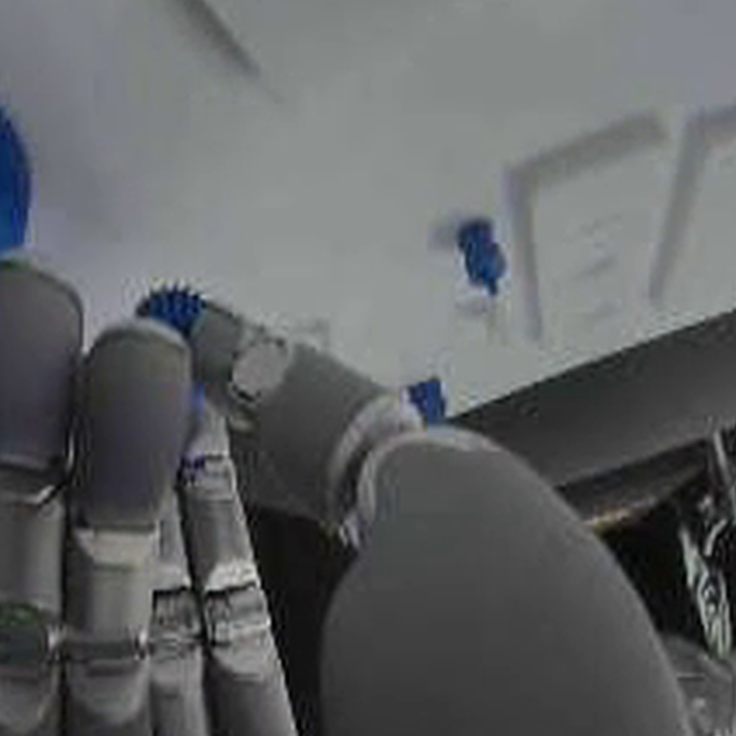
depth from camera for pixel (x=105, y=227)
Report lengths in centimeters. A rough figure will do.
Roughly 12 cm.
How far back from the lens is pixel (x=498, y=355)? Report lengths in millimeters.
Roughly 254 mm.
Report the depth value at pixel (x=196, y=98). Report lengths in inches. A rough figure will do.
Roughly 4 in.
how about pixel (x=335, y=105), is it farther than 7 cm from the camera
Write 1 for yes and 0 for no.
1
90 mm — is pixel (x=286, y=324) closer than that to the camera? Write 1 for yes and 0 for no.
0
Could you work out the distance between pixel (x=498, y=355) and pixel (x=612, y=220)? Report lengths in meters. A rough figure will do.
Roughly 0.10 m.
